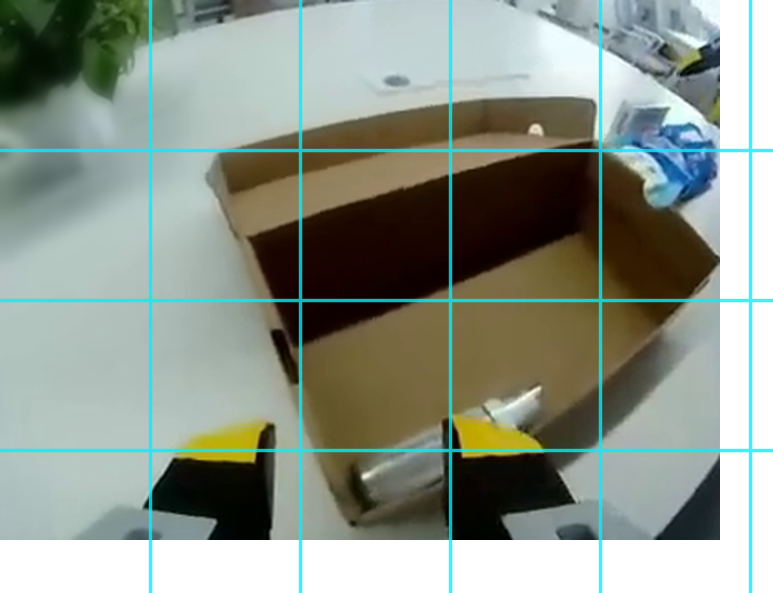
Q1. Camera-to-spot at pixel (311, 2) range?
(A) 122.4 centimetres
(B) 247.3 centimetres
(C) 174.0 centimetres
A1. (B)

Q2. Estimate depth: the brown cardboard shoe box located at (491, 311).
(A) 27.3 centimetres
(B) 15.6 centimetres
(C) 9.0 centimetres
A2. (A)

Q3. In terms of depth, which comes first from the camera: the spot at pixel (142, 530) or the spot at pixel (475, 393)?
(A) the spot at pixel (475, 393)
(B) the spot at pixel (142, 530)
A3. (B)

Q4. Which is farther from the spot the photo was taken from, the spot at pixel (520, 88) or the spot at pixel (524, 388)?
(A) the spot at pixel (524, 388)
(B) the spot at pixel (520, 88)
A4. (B)

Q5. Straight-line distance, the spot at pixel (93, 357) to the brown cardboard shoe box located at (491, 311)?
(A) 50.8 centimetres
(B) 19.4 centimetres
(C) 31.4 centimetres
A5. (C)

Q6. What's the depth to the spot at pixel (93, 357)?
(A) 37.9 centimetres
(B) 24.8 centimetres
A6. (B)

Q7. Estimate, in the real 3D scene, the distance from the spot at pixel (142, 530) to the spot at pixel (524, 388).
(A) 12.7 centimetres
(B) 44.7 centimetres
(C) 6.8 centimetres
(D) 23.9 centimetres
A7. (D)

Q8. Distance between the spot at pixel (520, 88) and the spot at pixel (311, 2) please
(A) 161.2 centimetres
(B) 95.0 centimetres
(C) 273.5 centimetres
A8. (C)

